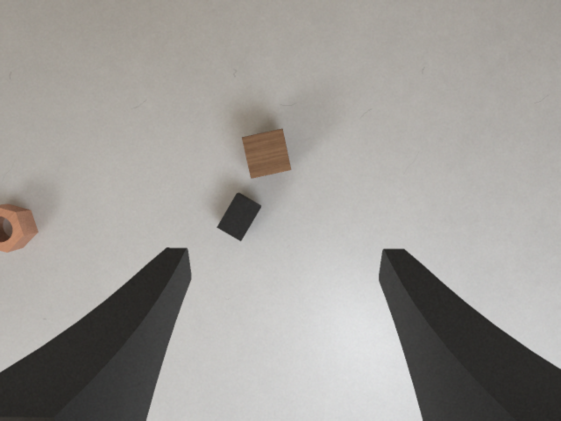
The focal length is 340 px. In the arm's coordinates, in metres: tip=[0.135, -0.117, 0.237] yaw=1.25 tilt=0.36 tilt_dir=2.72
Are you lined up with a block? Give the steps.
Block: pixel (239, 216)
Spot straight below the gripper: (277, 215)
Gap right in the image: about -0.029 m
Gap up in the image: about 0.002 m
Image right, in the arm's axes = (cos(yaw), sin(yaw)) = (cos(1.25), sin(1.25)) = (0.315, 0.949)
Image up, in the arm's axes = (-sin(yaw), cos(yaw)) = (-0.949, 0.315)
Move = gap right * image right + gap up * image up = -0.029 * (0.315, 0.949) + 0.002 * (-0.949, 0.315) = (-0.011, -0.027) m
Goal = tip + move = (0.135, -0.117) + (-0.011, -0.027) = (0.124, -0.144) m
Distance to move = sqrt((-0.011)^2 + (-0.027)^2) = 0.029 m
Lined up (within 0.02 m)? 0.029 >= 0.02, so no
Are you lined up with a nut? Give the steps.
Nut: pixel (20, 227)
Spot straight below the gripper: (277, 215)
Gap right in the image: about -0.194 m
Gap up in the image: about -0.008 m
Image right, in the arm's axes = (cos(yaw), sin(yaw)) = (cos(1.25), sin(1.25)) = (0.315, 0.949)
Image up, in the arm's axes = (-sin(yaw), cos(yaw)) = (-0.949, 0.315)
Move = gap right * image right + gap up * image up = -0.194 * (0.315, 0.949) + (-0.008) * (-0.949, 0.315) = (-0.054, -0.187) m
Goal = tip + move = (0.135, -0.117) + (-0.054, -0.187) = (0.081, -0.304) m
Distance to move = sqrt((-0.054)^2 + (-0.187)^2) = 0.195 m
Lined up (within 0.02 m)? 0.195 >= 0.02, so no
